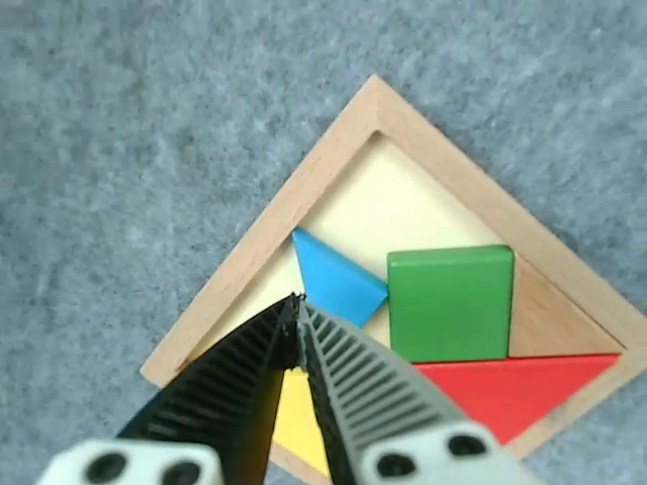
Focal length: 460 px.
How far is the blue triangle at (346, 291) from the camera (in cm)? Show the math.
Actual size ~ 2.8 cm
Edges: (297, 259), (375, 310)
Apparent size = sqrt((375 - 297)**2 + (310 - 259)**2) = 93 px
Distance = focal length * actual size / apparent size = 460 * 2.8 / 93 = 13.8 cm
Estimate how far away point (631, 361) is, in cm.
14.1
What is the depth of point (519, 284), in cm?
13.5
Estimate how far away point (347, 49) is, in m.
0.122
